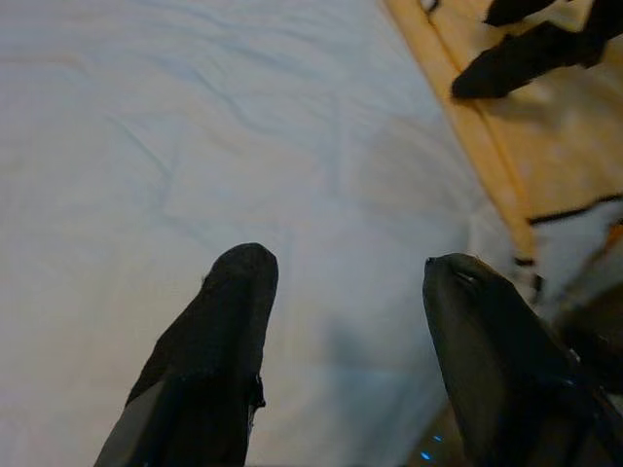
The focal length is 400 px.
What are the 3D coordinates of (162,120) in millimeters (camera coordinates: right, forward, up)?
(-124, 319, 96)

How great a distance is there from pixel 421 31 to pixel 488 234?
16.2 cm

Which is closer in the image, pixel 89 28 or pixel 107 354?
pixel 107 354

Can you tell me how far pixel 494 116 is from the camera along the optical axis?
0.274m

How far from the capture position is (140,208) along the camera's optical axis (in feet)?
0.936

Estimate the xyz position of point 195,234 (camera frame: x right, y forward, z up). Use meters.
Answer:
(-0.082, 0.270, 0.003)

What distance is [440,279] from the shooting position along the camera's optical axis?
93mm

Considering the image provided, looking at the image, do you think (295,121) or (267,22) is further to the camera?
(267,22)

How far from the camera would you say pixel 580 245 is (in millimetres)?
292

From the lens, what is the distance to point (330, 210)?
267 millimetres

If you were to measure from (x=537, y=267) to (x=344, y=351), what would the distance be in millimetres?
155

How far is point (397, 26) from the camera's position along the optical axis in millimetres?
314

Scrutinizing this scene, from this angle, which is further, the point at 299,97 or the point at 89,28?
the point at 89,28

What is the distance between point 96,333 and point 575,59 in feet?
1.110

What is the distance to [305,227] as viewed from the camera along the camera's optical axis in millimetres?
264

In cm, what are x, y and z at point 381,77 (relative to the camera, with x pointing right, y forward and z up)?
(5.0, 30.1, 12.3)

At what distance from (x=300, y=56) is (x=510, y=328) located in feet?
1.013

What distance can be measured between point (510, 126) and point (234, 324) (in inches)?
10.61

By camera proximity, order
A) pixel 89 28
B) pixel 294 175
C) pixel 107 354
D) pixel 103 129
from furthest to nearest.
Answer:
1. pixel 89 28
2. pixel 103 129
3. pixel 294 175
4. pixel 107 354

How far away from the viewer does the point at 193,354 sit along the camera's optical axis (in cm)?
6.2

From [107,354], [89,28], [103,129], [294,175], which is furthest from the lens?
[89,28]

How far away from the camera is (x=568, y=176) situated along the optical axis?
0.917ft

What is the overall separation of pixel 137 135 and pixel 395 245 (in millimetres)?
220
